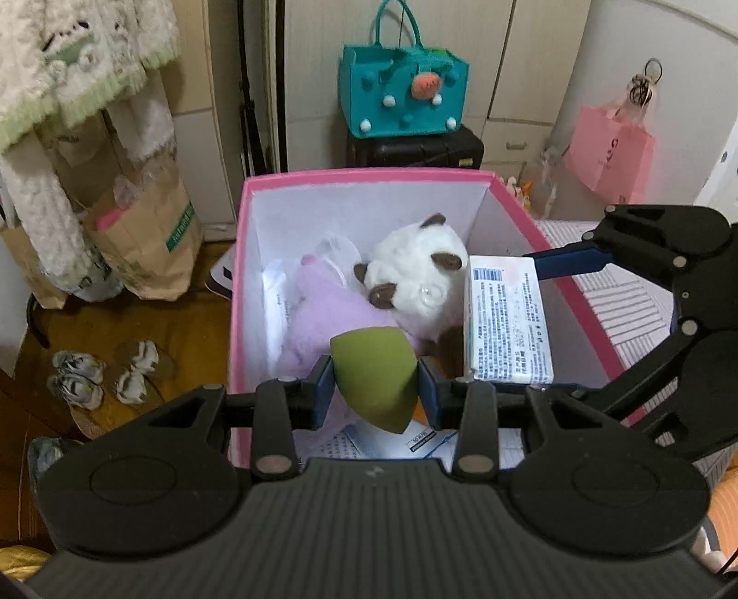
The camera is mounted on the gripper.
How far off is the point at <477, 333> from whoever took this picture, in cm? Looks like 15.5 cm.
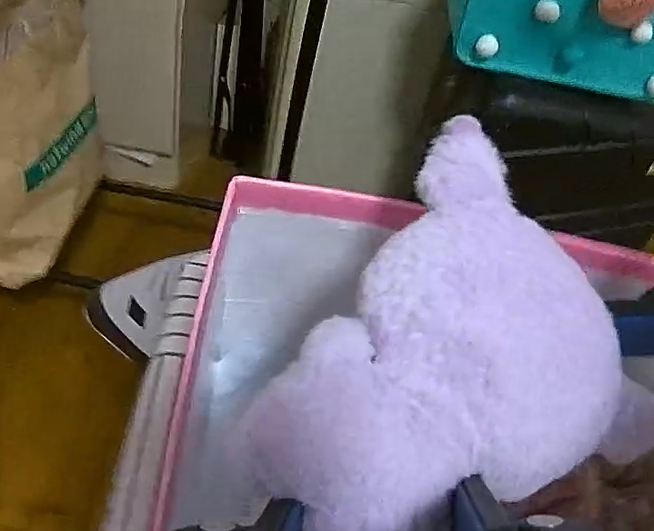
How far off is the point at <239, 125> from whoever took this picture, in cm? Looks like 132.2 cm.
